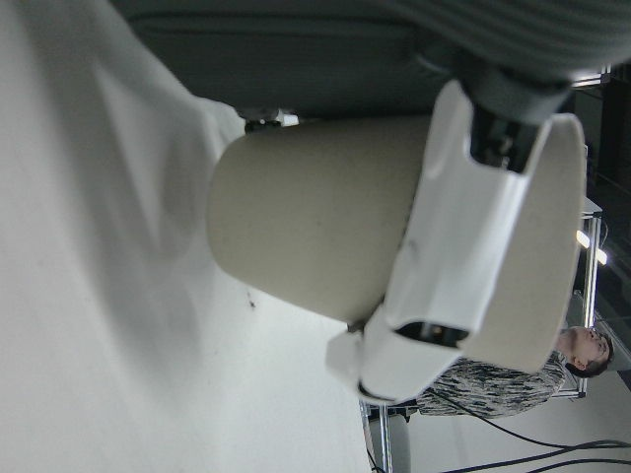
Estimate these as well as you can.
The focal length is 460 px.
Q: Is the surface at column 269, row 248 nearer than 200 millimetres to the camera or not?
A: Yes
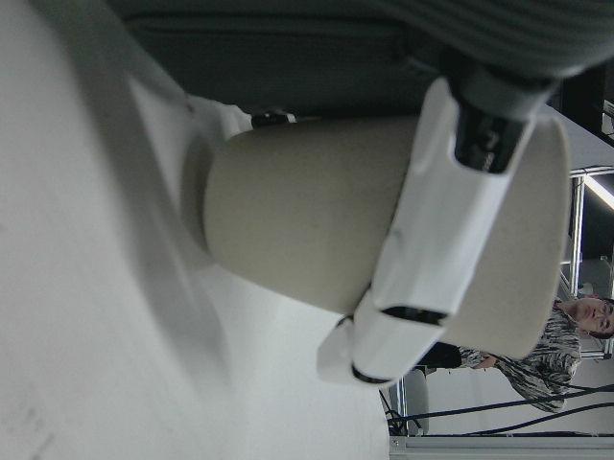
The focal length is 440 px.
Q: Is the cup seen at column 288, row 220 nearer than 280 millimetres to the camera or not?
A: Yes
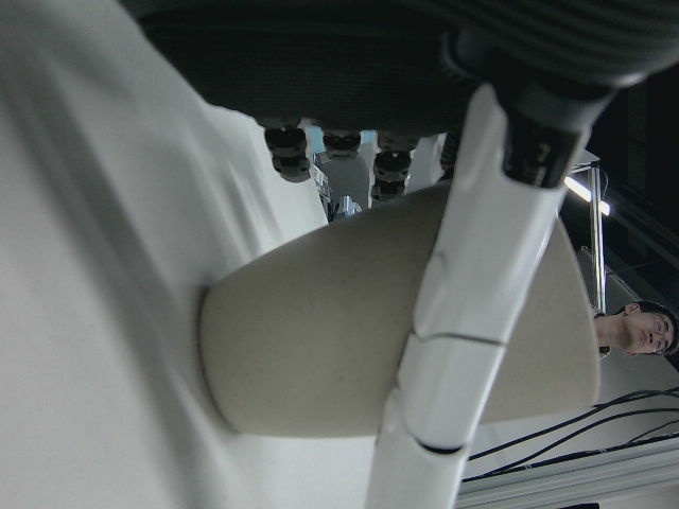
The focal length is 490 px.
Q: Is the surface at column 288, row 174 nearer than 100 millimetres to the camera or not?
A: No
